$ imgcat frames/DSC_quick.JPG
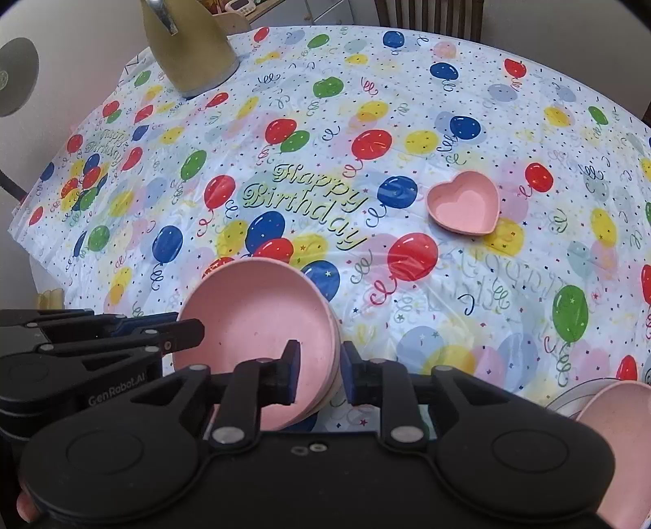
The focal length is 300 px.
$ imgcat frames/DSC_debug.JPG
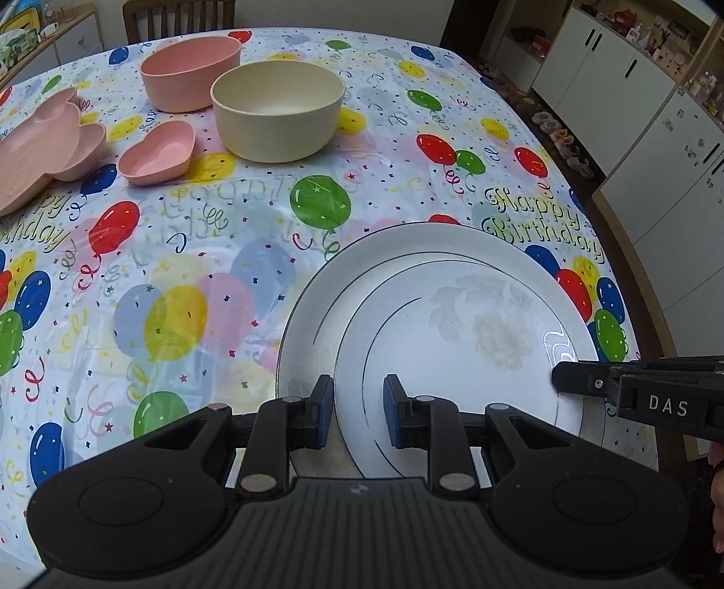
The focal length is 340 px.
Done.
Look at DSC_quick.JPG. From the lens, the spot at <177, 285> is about 316 mm away.
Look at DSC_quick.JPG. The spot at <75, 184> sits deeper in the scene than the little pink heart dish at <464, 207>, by 187 mm.
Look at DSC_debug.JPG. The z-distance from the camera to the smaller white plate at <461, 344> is 183 mm.
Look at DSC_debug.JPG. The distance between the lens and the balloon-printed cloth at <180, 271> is 200 mm.
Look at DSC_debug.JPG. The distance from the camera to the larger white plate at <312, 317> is 168 mm.
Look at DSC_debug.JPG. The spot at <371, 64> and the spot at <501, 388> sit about 430 mm from each other.
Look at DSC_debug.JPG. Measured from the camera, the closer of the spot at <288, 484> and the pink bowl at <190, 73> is the spot at <288, 484>.
